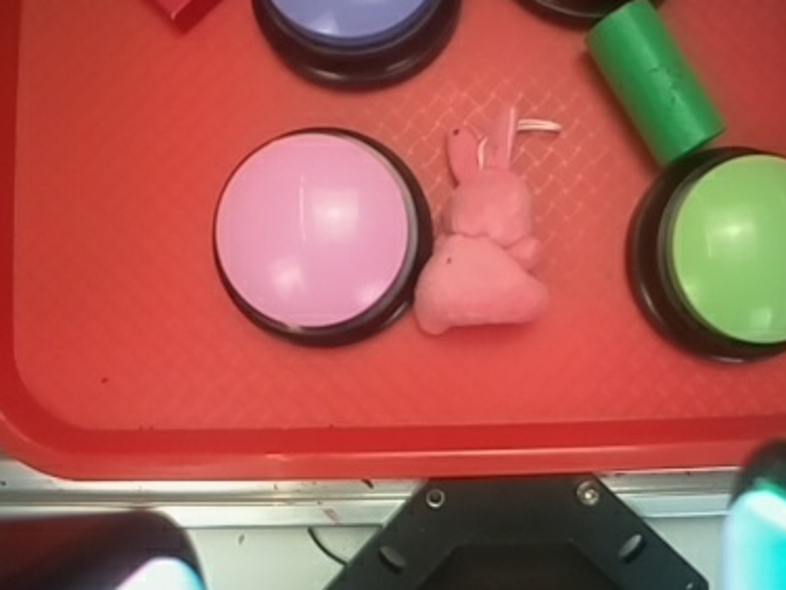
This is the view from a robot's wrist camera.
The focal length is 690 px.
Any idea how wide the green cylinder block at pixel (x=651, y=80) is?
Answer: 2.8 cm
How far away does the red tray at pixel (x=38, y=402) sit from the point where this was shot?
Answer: 27.1 cm
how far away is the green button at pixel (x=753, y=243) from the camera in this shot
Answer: 25.1 cm
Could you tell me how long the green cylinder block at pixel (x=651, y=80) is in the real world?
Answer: 6.1 cm
